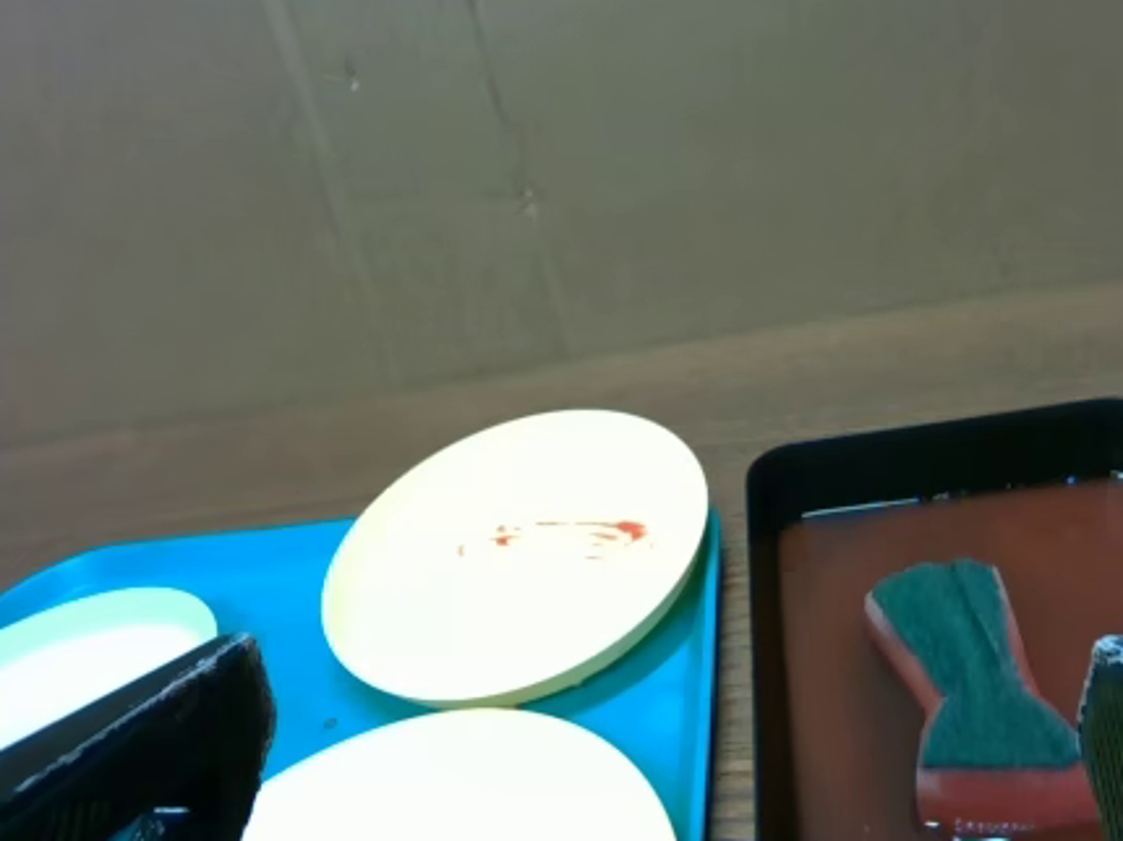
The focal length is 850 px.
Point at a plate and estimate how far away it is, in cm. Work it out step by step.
Location: (513, 560)
Edges: (327, 638), (703, 487)
Span in the image = sqrt((703 - 327)^2 + (638 - 487)^2) = 405 px
True span ≈ 17.9 cm
Distance from the camera = focal length * true span / span in the image = 850 * 17.9 / 405 = 37.6 cm
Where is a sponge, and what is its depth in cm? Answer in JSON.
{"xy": [1001, 774], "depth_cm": 24.6}
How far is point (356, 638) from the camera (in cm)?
36.9
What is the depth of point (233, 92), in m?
0.600
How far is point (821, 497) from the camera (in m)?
0.405
